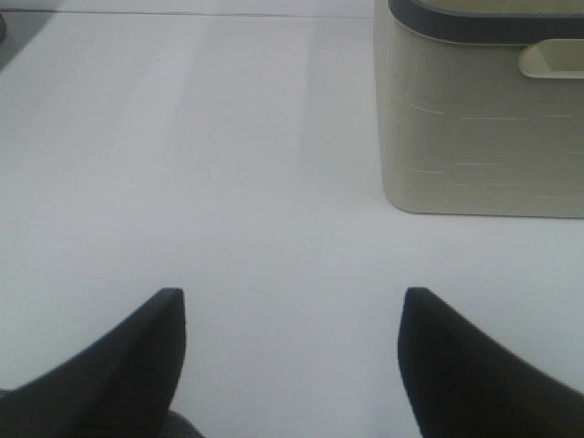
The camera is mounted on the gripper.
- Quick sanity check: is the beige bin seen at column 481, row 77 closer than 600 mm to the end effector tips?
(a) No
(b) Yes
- b
